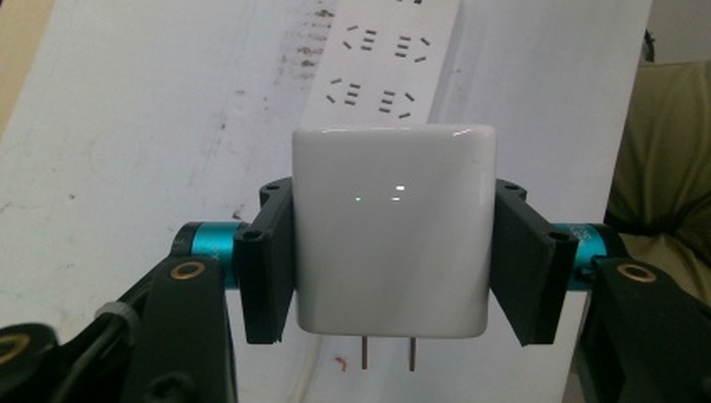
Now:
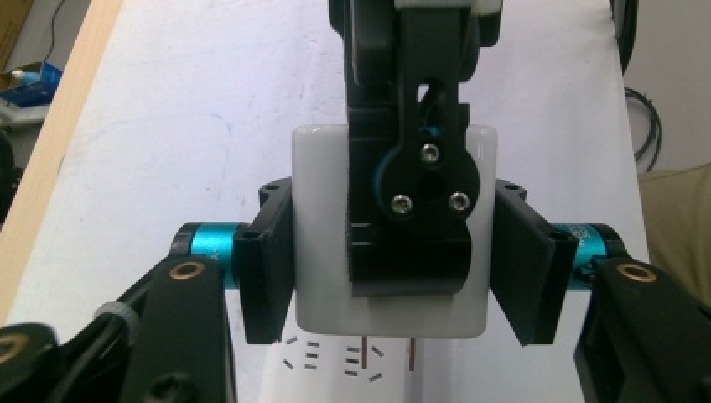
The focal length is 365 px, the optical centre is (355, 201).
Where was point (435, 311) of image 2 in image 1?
moved
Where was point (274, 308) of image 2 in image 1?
on the gripper
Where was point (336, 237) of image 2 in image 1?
moved
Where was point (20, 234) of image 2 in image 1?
out of view
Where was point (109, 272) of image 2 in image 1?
[150, 21]
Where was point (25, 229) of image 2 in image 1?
out of view
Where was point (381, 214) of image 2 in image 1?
moved
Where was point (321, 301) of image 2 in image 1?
moved
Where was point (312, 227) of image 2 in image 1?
moved
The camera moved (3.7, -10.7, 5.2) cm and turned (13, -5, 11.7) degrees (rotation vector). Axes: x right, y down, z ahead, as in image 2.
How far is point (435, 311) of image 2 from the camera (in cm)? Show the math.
Match in image 1: it moved, so can't triangulate
Depth ~ 9.0 cm
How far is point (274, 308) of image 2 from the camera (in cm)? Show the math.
Match in image 1: it moves with the camera, so can't triangulate
Depth ~ 7.6 cm
